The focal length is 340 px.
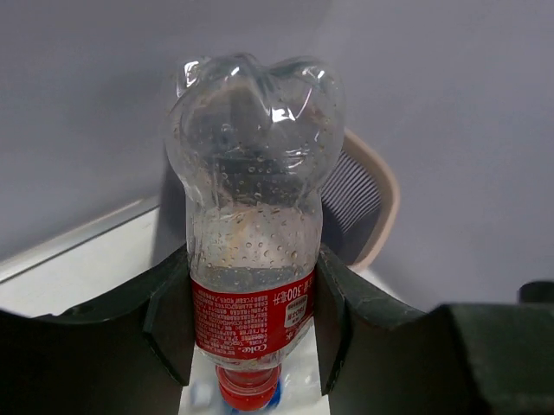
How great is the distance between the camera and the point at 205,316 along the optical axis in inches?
4.52

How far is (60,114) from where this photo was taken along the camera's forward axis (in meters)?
0.38

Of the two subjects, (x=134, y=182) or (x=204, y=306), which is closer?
(x=204, y=306)

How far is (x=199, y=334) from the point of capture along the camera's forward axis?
0.12 m

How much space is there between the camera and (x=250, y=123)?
10.6cm

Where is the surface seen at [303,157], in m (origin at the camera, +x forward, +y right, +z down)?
(0.110, 0.011, -0.017)

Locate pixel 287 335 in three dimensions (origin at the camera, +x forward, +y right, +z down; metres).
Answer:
(0.120, 0.006, 0.044)

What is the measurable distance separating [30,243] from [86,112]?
0.23 meters

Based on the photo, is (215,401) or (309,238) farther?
(215,401)

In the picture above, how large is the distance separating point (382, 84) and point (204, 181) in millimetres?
619

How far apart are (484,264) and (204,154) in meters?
0.72

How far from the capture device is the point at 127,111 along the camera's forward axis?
454 millimetres

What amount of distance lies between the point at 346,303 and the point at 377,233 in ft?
1.04

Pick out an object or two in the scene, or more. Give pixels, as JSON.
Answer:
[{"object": "clear red-labelled bottle", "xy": [252, 250]}]

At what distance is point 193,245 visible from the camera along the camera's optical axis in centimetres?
11.7

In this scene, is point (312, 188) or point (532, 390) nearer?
point (532, 390)

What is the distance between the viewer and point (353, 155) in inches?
19.86

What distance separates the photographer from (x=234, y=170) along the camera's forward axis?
4.18 inches
